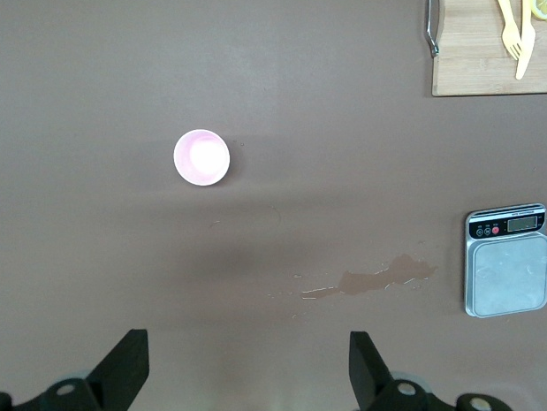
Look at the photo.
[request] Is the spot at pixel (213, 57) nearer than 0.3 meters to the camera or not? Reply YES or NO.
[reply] NO
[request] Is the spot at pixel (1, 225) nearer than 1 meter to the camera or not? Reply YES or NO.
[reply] YES
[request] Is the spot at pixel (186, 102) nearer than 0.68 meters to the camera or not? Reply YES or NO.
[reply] YES
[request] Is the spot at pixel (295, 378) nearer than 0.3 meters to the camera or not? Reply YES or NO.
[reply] NO
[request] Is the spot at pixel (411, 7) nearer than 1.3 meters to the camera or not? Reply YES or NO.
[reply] YES
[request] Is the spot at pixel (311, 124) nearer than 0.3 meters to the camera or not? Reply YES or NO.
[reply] NO
